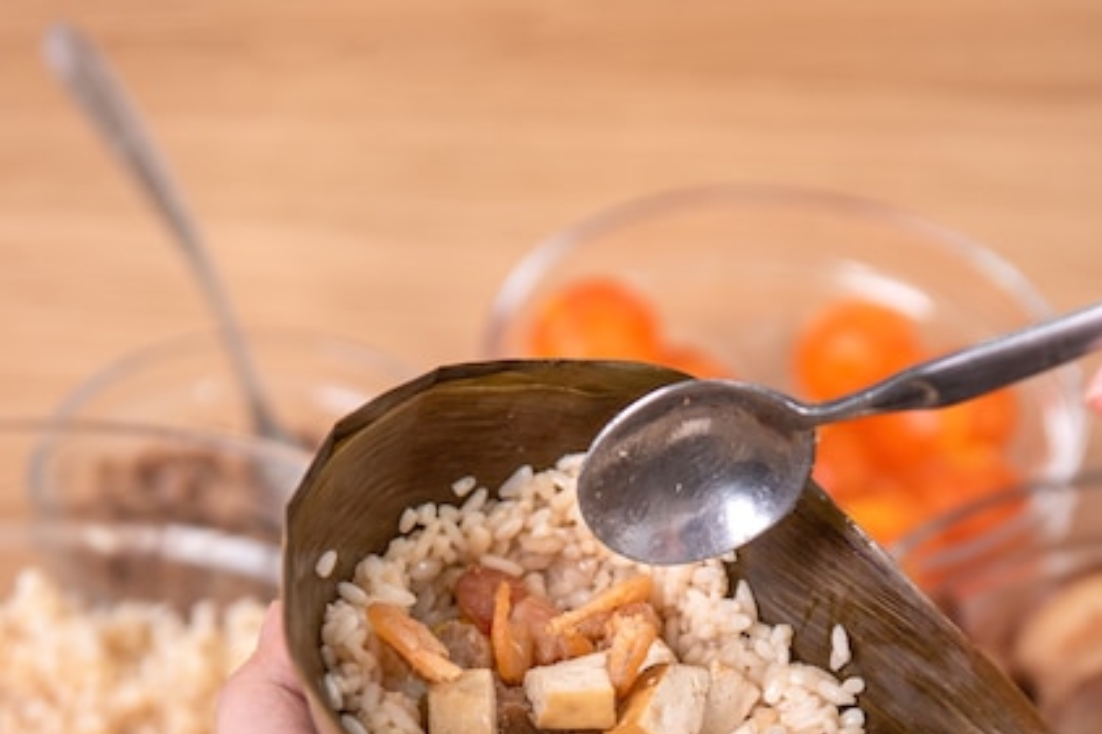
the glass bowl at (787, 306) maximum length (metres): 0.155
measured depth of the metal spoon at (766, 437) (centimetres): 57.1
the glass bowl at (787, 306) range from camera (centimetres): 87.8
